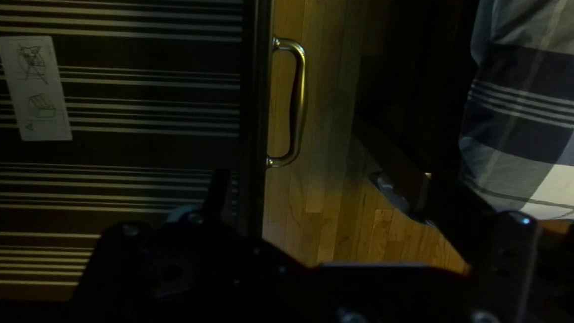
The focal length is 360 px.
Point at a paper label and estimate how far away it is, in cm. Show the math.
Position in the image: (27, 51)
Endpoints: (23, 36), (45, 140)
Apparent size = √((45 − 23)² + (140 − 36)²) = 106 px
Real size ≈ 9.6 cm
Distance = focal length × real size / apparent size = 360 × 9.6 / 106 = 32.6 cm
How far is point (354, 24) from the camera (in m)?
1.098
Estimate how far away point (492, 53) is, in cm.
57.1
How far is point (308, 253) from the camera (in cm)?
137.5
